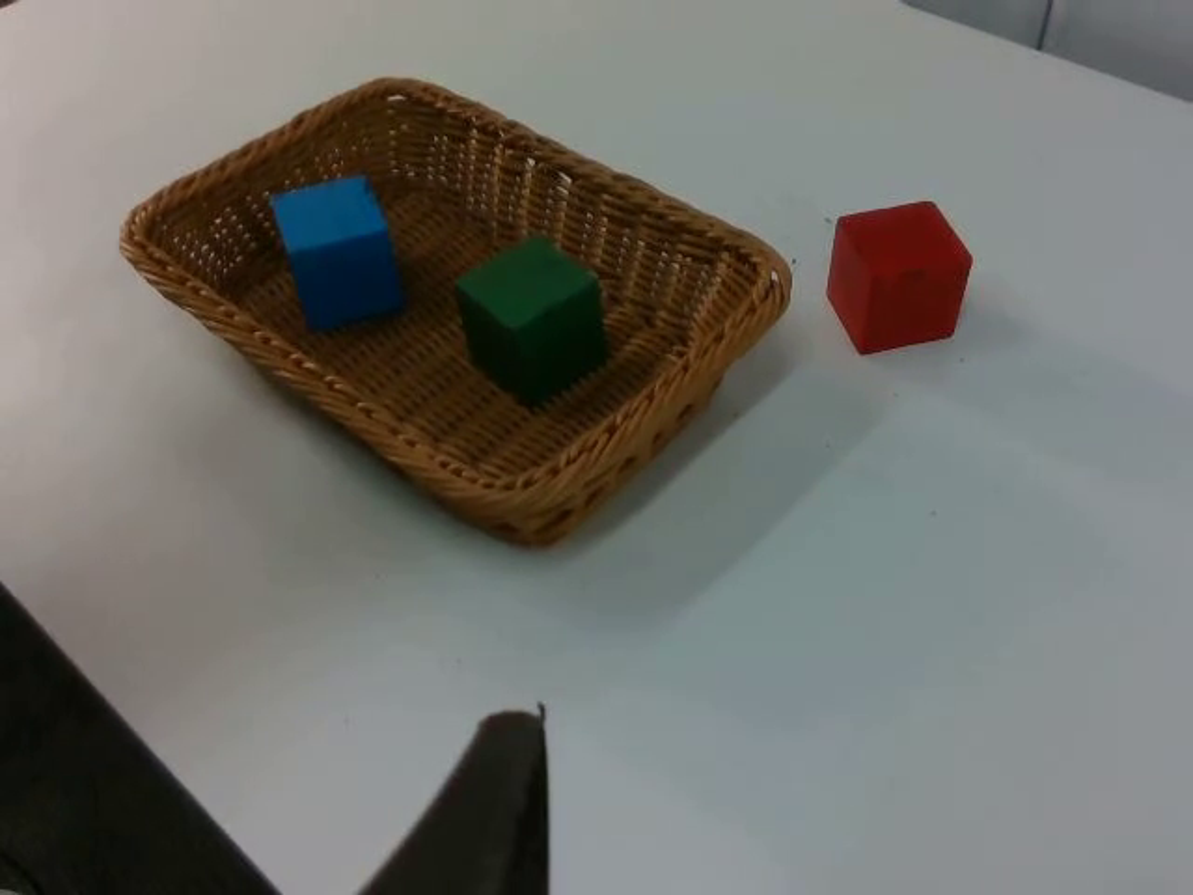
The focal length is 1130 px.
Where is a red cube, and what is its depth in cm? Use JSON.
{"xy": [899, 275], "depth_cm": 52.4}
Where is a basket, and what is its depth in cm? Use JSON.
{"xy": [562, 504], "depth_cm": 46.0}
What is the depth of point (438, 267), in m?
0.61
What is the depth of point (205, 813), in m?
0.42
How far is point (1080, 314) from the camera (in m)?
0.57
